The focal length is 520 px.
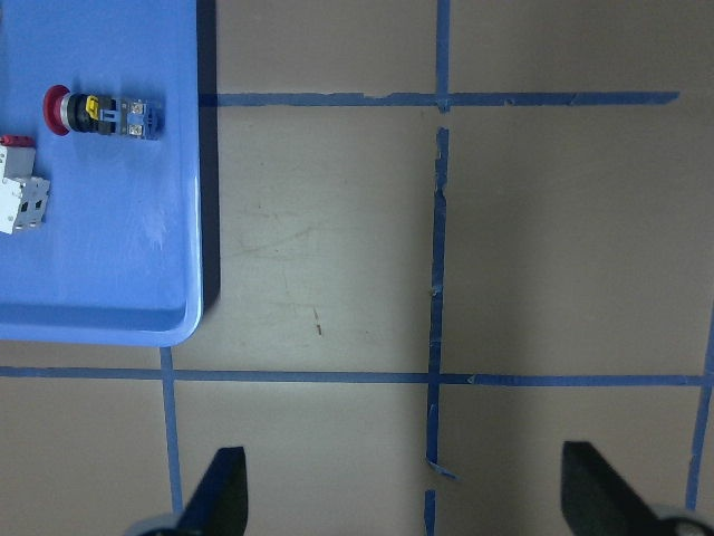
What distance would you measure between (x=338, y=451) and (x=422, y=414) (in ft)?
0.281

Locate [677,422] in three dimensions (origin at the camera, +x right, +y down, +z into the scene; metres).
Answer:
(0.286, 0.137, 0.464)

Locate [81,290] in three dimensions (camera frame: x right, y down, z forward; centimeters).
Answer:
(-24.4, 1.8, 45.4)

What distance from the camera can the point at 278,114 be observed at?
0.419m

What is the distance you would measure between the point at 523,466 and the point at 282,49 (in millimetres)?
419

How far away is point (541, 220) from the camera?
0.430m

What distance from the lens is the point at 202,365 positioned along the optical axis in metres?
0.467

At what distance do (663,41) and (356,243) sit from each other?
286 mm

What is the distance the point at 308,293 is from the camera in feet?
1.475

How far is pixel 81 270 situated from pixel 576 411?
0.455 metres

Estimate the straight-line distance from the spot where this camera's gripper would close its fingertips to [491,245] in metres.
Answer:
0.303

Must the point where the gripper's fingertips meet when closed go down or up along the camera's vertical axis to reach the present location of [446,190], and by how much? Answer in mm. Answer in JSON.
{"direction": "up", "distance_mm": 123}

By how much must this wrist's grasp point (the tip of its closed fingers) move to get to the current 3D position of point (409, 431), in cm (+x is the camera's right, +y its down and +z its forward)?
(3.3, 9.0, 31.4)

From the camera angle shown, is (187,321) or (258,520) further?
(258,520)

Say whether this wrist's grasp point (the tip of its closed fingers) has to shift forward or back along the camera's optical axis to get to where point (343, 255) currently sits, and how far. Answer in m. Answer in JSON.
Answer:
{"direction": "forward", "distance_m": 0.281}

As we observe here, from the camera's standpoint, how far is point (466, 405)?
1.532 ft

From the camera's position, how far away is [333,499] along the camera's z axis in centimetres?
49.1

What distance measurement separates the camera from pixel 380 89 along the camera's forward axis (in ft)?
1.354

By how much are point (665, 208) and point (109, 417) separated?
1.712 ft

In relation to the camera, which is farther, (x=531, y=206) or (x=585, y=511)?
(x=531, y=206)

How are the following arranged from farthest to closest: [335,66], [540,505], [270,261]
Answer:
1. [540,505]
2. [270,261]
3. [335,66]

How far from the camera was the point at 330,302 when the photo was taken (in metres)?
0.451

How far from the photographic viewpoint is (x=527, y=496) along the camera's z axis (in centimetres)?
48.4

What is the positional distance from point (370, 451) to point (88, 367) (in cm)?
26.9

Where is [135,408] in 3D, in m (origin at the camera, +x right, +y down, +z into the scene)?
(-0.207, 0.128, 0.478)

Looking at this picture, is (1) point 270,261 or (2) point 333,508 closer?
(1) point 270,261

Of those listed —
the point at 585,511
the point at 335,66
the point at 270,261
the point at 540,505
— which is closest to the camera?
the point at 585,511
